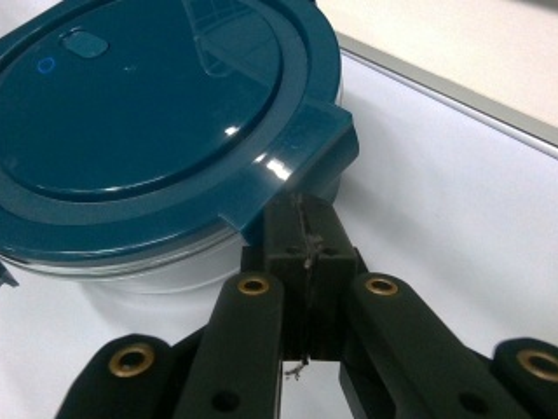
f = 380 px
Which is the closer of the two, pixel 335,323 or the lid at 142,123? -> Pixel 335,323.
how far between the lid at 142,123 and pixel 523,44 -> About 7.7 inches.
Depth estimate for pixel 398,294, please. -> About 2.7 inches.
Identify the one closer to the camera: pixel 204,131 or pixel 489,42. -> Pixel 204,131.
